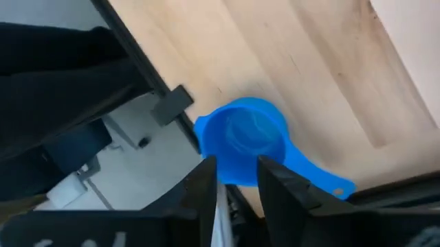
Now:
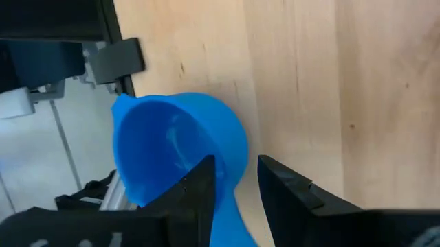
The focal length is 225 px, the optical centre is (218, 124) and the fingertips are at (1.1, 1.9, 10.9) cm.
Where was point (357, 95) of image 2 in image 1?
[333, 55]
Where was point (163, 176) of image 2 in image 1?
[237, 163]
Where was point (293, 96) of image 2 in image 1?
[297, 74]
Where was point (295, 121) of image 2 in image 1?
[304, 88]
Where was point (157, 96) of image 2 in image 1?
[221, 107]
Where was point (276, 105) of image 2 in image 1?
[289, 84]
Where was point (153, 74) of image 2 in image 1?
[200, 102]
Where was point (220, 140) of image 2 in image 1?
[269, 114]
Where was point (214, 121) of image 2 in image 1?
[261, 106]
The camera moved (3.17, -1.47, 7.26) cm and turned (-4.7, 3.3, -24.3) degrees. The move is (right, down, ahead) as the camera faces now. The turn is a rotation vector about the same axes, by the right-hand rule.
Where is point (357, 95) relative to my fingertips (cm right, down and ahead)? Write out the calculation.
Same point in image 1: (333, 55)
Lens distortion: small
Without the rotation = (333, 55) rotated by (4.7, -3.3, 24.3) degrees = (341, 88)
Parallax in x = 341 − 357 = -16 px
Pixels from centre = 341 − 218 = 123 px
Depth = (focal length × move right − pixels from centre × move ahead) / parallax = (225 × 3.17 − 123 × 7.26) / (-16) = (713.25 − 892.98) / (-16) = -179.73 / (-16) = 11.2 cm
Right of the camera = (x − centre x) × depth / focal length = (357 − 218) × 11.2 / 225 = 6.9 cm
Down from the camera = (y − centre y) × depth / focal length = (95 − 124) × 11.2 / 225 = -1.4 cm
From the fingertips = (right, down, depth) − fingertips = (6.9, -1.4, 11.2) − (1.1, 1.9, 10.9) = (5.8, -3.3, 0.3) cm
If I closed now, would that point be between the fingertips? no
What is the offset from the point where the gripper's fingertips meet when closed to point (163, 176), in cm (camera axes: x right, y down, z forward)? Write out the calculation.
Same point in image 1: (237, 163)
Lens distortion: small
Without the rotation = (237, 163) rotated by (4.7, -3.3, 24.3) degrees = (211, 146)
Parallax in x = 211 − 163 = 48 px
Pixels from centre = 211 − 218 = -7 px
Depth = (focal length × move right − pixels from centre × move ahead) / parallax = (225 × 3.17 − (-7) × 7.26) / 48 = (713.25 − (-50.82)) / 48 = 764.07 / 48 = 15.9 cm
Right of the camera = (x − centre x) × depth / focal length = (163 − 218) × 15.9 / 225 = -3.9 cm
Down from the camera = (y − centre y) × depth / focal length = (176 − 124) × 15.9 / 225 = 3.7 cm
From the fingertips = (right, down, depth) − fingertips = (-3.9, 3.7, 15.9) − (1.1, 1.9, 10.9) = (-5.0, 1.8, 5.0) cm
If I closed now, would that point be between the fingertips? no
